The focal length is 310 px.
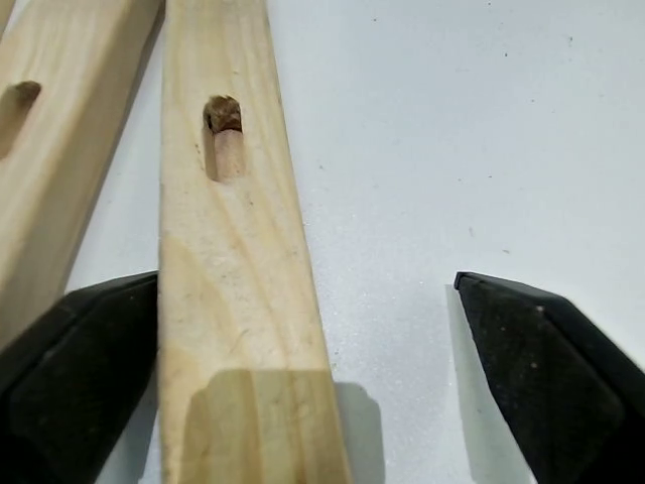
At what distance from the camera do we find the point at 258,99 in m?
0.103

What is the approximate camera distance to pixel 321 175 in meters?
0.114

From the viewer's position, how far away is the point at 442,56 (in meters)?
0.140

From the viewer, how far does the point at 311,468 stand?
2.46 inches

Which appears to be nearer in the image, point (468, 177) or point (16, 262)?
point (16, 262)

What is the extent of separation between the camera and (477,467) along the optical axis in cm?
8.9

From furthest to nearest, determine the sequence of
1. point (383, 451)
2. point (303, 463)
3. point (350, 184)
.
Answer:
1. point (350, 184)
2. point (383, 451)
3. point (303, 463)

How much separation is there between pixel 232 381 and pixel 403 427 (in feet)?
0.177

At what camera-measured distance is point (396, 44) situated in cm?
14.1

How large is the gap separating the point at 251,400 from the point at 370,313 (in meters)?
0.047

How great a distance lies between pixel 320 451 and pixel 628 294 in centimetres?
11.7

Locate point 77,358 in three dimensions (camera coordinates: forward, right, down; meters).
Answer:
(0.061, -0.048, 0.019)

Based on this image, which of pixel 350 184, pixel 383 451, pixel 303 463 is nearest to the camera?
pixel 303 463

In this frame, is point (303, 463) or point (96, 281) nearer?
point (303, 463)

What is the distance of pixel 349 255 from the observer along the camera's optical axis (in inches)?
4.15

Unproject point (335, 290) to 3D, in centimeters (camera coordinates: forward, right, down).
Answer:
(10.1, 0.5, 1.0)

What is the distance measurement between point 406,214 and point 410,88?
61 mm

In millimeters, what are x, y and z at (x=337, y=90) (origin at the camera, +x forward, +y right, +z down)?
(128, 7, -71)

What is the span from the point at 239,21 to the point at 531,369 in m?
0.147

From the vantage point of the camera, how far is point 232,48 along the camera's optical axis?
11.1 centimetres

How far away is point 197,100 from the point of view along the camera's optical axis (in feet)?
0.323

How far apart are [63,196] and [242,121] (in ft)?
0.196

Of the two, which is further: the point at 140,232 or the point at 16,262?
the point at 140,232
